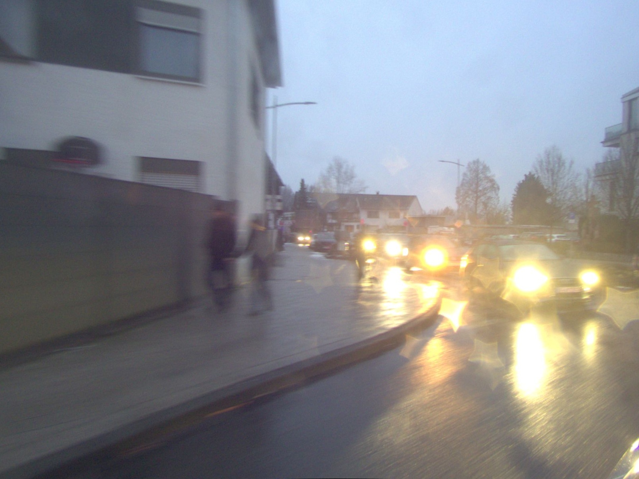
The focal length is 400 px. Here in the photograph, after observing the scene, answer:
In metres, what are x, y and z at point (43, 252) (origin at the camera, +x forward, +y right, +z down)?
(4.44, -2.97, 0.13)

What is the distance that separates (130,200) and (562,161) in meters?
34.3

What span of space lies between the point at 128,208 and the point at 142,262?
0.82 m

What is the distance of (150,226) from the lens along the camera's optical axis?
609 cm

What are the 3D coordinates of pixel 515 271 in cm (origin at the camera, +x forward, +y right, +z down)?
(852, 432, 68)

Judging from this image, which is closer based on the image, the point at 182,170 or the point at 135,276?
the point at 135,276

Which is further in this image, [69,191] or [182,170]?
[182,170]

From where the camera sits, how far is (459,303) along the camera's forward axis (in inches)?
349

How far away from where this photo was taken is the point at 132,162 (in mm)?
8960

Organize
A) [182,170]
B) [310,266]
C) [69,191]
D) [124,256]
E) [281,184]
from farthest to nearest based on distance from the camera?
[281,184], [310,266], [182,170], [124,256], [69,191]

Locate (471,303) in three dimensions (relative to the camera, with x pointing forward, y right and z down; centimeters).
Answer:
(873, 342, 139)

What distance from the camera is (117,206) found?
5390mm

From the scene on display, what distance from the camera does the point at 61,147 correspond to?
842 cm

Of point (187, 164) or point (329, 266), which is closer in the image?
point (187, 164)

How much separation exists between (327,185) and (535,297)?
17702 millimetres

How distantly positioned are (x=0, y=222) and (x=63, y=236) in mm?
709

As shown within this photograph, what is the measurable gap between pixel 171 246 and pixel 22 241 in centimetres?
251

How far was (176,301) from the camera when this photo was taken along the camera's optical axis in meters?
6.72

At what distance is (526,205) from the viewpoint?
105 feet

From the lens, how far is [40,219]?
438cm

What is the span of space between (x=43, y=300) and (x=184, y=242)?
8.49ft

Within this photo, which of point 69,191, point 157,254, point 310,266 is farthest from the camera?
point 310,266

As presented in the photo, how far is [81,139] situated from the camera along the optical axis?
834 cm
